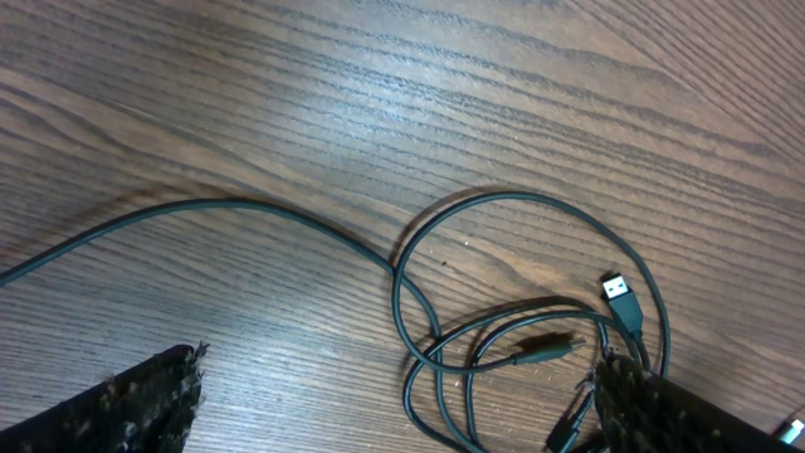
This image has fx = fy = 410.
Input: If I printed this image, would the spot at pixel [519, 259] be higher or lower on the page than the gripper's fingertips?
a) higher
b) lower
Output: a
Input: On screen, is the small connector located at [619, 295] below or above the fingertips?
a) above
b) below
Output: a
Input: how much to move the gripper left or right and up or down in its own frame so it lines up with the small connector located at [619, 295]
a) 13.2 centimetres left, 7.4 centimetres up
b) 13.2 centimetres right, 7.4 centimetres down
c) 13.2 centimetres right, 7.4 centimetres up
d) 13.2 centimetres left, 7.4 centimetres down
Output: b
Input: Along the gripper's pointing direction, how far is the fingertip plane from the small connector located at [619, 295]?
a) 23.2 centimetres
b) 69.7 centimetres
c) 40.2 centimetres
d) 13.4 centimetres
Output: d
